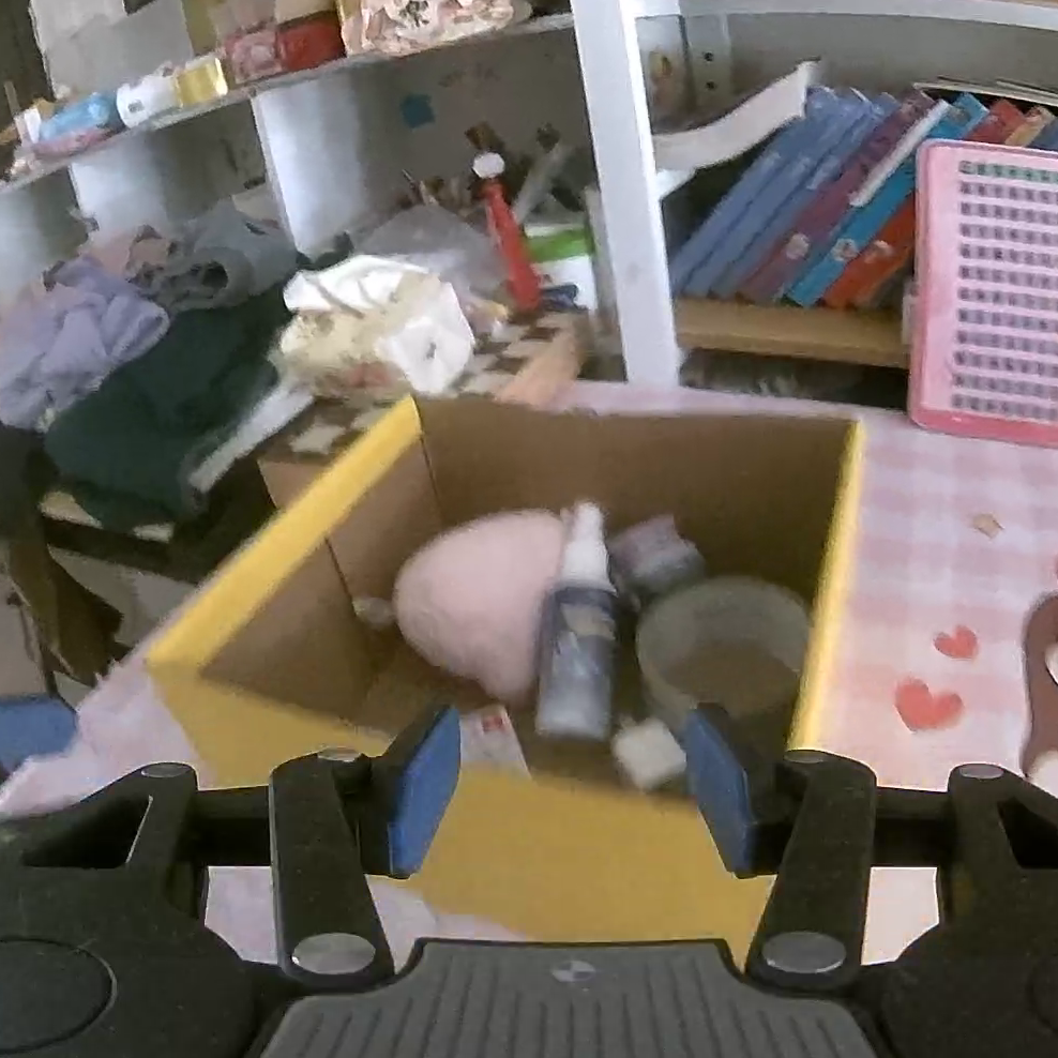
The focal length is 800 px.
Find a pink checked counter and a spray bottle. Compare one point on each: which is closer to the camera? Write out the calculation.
Pink checked counter: pixel (936, 503), depth ≈ 47.4 cm
Spray bottle: pixel (580, 645), depth ≈ 35.6 cm
Depths: 35.6 < 47.4
Answer: spray bottle
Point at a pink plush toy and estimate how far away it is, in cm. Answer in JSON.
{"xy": [475, 599], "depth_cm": 36.7}
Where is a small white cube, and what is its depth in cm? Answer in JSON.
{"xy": [649, 750], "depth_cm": 32.6}
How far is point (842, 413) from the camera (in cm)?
57.9
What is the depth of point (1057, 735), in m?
0.320
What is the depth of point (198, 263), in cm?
64.5
